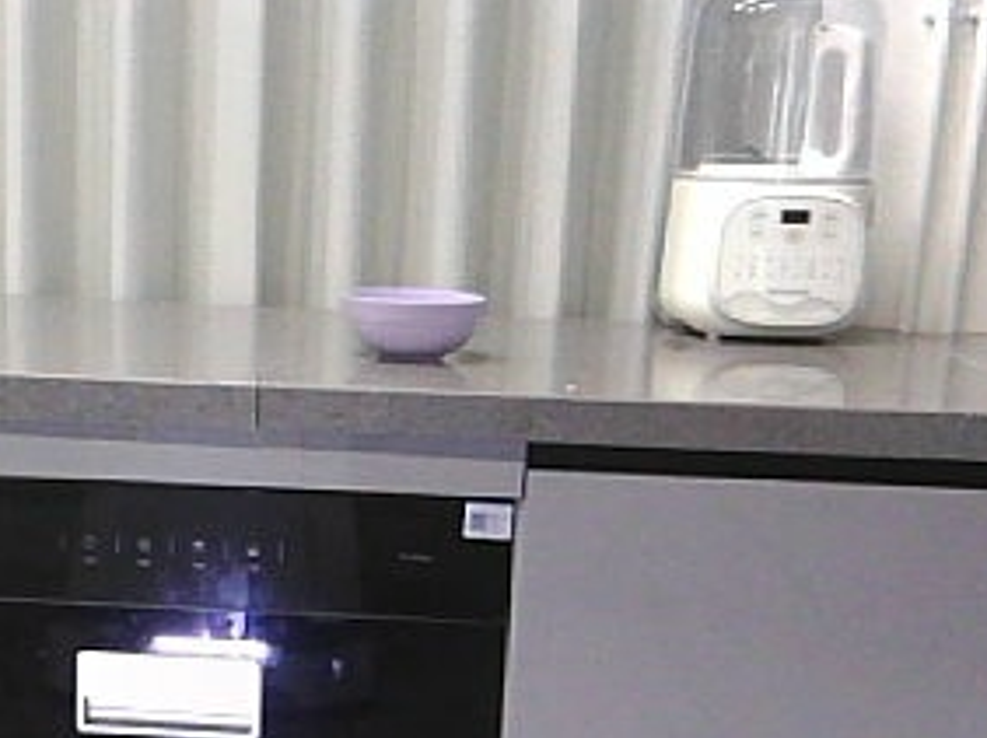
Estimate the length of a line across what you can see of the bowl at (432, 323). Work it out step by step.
Actual span ≈ 10.7 cm
Endpoints: (355, 323), (474, 323)
Span in pixels = 474 − 355 = 119 px
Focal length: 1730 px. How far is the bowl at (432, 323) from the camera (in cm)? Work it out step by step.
Depth = focal length × actual span / span in pixels = 1730 × 10.7 / 119 = 155.6 cm
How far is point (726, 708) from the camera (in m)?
1.481
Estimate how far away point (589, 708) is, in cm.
148.9
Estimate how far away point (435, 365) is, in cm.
156.5
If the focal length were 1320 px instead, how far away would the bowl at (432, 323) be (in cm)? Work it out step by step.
Depth = focal length × actual span / span in pixels = 1320 × 10.7 / 119 = 118.7 cm
